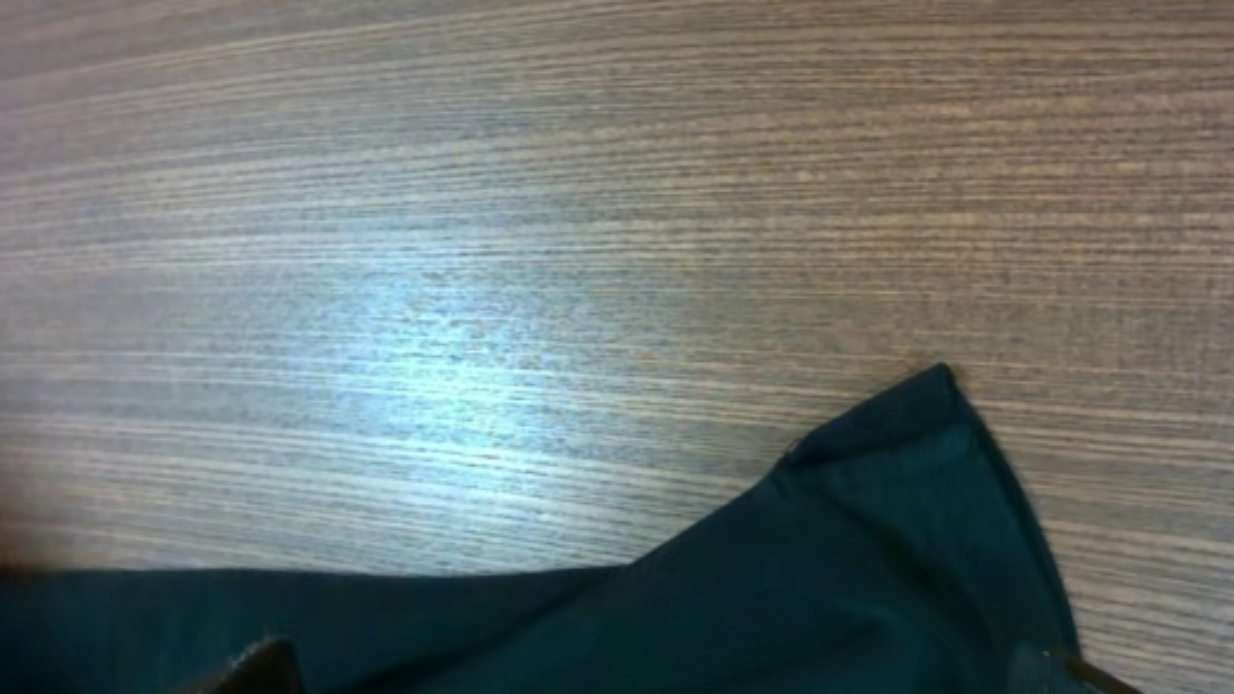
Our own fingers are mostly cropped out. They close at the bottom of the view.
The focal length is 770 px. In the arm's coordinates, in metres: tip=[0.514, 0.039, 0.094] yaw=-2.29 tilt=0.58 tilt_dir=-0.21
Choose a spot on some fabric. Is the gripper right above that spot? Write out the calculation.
Fabric: pixel (752, 680)
Spot straight below the gripper: (797, 566)
Offset right in the image ≈ -0.012 m
Offset up in the image ≈ -0.029 m
Image right, in the arm's axes = (cos(yaw), sin(yaw)) = (cos(-2.29), sin(-2.29)) = (-0.659, -0.752)
Image up, in the arm's axes = (-sin(yaw), cos(yaw)) = (0.752, -0.659)
Move = offset right × image right + offset up × image up = -0.012 × (-0.659, -0.752) + (-0.029) × (0.752, -0.659) = (-0.014, 0.028) m
New position = tip + move = (0.514, 0.039) + (-0.014, 0.028) = (0.500, 0.067) m
Distance to move = √((-0.014)² + 0.028²) = 0.031 m
Lined up (within 0.02 m)? 0.031 ≥ 0.02, so no
